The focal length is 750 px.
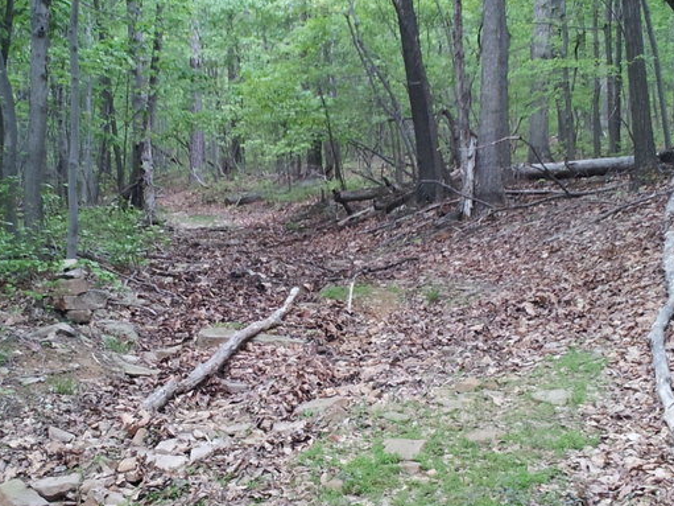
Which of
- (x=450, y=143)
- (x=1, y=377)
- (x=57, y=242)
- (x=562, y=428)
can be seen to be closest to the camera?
(x=562, y=428)

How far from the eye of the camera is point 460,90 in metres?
13.5

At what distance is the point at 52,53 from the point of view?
12879 mm

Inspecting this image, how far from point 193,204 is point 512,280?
1859cm

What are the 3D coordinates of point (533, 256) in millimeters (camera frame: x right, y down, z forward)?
(2718, 52, 10368)

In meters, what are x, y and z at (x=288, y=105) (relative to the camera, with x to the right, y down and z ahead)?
(-1.17, -3.55, 18.00)

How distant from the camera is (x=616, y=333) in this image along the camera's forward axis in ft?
23.1

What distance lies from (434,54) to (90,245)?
13.1 m

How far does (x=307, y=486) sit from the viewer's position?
16.2ft

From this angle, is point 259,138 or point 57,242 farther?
point 259,138

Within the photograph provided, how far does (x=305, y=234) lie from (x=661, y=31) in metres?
14.2

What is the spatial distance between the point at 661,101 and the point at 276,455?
40.8 ft

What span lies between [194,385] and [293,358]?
1234 mm

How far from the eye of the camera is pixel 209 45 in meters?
26.8

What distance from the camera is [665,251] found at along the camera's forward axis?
8.18 m

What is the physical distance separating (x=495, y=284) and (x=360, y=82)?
11.0 m

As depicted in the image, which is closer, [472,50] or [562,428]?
[562,428]

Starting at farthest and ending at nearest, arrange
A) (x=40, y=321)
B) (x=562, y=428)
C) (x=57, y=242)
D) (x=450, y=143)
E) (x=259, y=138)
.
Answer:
(x=259, y=138), (x=450, y=143), (x=57, y=242), (x=40, y=321), (x=562, y=428)

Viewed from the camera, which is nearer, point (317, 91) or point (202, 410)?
point (202, 410)

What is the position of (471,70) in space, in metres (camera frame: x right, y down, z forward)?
(3.72, -5.04, 20.67)

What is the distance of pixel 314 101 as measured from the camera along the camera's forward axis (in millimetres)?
18293

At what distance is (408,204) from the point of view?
1589cm

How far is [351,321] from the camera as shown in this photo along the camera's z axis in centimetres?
908
